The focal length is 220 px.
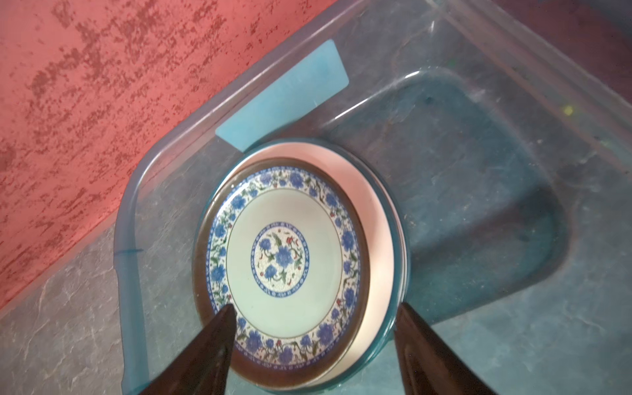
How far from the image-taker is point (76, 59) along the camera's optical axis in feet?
0.655

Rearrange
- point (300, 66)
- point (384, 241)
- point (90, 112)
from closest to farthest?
1. point (384, 241)
2. point (300, 66)
3. point (90, 112)

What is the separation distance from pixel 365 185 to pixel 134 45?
0.819ft

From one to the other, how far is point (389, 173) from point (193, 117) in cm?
18.1

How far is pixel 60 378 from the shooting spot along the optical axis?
0.310m

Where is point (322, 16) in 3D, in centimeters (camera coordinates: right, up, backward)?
(0.8, 12.0, -16.3)

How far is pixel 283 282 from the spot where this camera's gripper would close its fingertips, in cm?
8.2

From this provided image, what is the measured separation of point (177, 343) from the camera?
25.5cm

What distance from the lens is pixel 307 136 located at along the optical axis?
24.1 cm

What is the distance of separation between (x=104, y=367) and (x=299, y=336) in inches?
12.26

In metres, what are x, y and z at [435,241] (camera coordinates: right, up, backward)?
(0.102, -0.038, -0.183)

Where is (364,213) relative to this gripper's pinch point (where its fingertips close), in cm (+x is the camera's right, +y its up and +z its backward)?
(3.8, 3.6, -6.4)

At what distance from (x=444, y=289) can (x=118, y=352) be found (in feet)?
1.268

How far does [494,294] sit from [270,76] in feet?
0.756

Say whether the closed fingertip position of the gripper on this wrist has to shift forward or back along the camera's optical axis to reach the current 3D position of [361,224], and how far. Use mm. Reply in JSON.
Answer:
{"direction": "forward", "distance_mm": 56}

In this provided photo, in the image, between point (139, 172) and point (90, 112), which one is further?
point (90, 112)

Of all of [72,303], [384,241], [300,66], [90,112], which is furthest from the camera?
[72,303]

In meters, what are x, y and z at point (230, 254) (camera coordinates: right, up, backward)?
(-0.072, -0.052, -0.196)

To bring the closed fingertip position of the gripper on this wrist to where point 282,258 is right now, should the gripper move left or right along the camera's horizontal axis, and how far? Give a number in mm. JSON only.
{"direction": "left", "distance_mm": 22}

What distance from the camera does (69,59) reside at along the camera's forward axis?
19.7 cm

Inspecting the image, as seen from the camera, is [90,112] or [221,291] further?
[90,112]

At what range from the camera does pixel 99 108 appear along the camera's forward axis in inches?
9.40

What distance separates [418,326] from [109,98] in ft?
1.080

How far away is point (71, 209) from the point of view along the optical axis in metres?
0.327

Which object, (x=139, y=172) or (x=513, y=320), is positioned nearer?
(x=513, y=320)

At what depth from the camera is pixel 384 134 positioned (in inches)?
8.44

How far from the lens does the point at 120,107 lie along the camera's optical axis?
0.248 metres
